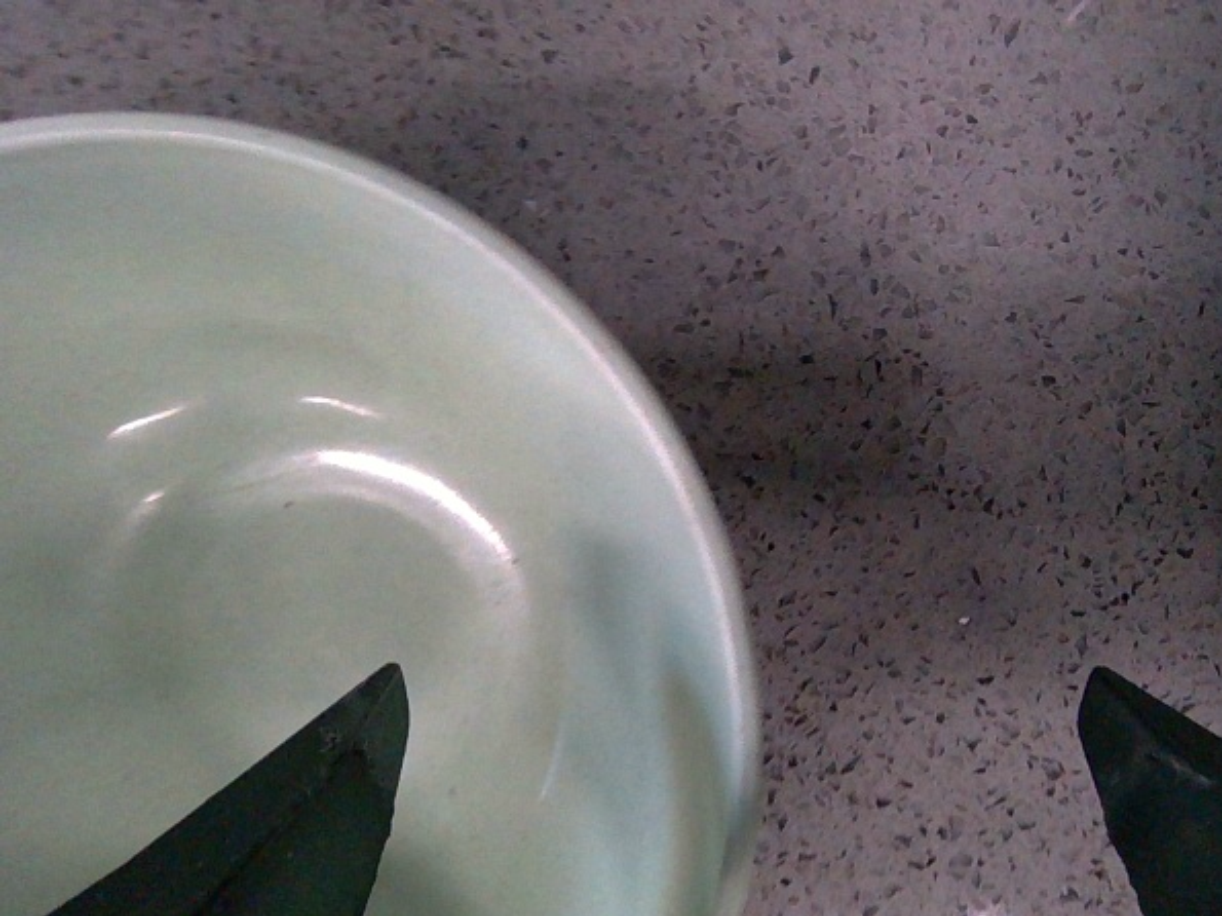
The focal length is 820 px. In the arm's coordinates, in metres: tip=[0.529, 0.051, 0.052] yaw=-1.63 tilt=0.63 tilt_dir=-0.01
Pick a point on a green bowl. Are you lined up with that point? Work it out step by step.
Green bowl: at (321, 440)
Going straight down, the gripper lands at: (722, 685)
Error right in the picture ≈ -0.062 m
Error up in the picture ≈ 0.033 m
Picture right, in the arm's axes = (cos(yaw), sin(yaw)) = (cos(-1.63), sin(-1.63)) = (-0.059, -0.998)
Picture up, in the arm's axes = (-sin(yaw), cos(yaw)) = (0.998, -0.059)
Move = error right * picture right + error up * picture up = -0.062 * (-0.059, -0.998) + 0.033 * (0.998, -0.059) = (0.037, 0.060) m
Target = tip + move = (0.529, 0.051) + (0.037, 0.060) = (0.566, 0.111) m
Length of the move = sqrt(0.037^2 + 0.060^2) = 0.070 m
Lined up (within 0.02 m)? 0.070 >= 0.02, so no
